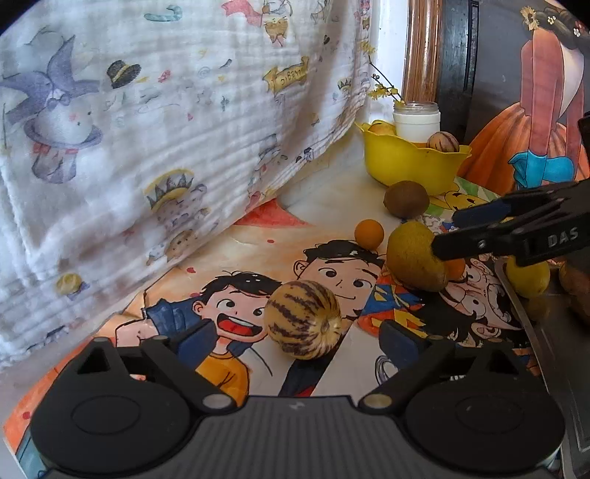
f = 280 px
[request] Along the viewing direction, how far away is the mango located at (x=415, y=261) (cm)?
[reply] I'd estimate 22.2cm.
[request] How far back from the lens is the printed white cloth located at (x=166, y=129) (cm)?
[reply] Looks like 12.3cm.
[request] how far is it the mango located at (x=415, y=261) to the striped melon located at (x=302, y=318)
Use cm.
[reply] About 12.7cm apart.
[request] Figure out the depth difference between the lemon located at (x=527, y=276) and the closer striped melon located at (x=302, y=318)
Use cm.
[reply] It's 6.5cm farther away.
